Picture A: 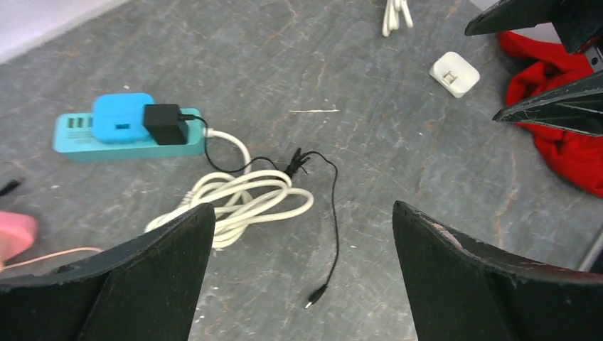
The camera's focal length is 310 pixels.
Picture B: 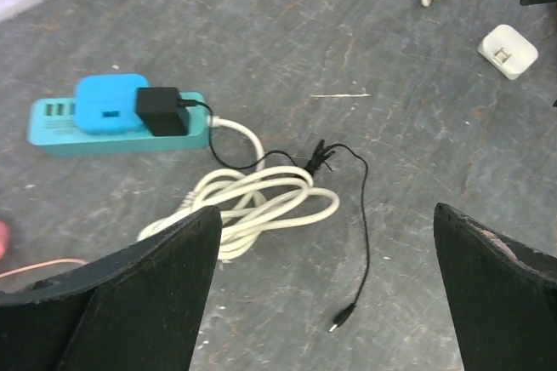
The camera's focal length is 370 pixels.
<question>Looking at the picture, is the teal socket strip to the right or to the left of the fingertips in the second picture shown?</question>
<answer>left</answer>
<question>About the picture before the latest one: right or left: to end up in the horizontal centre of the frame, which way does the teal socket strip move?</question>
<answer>right</answer>
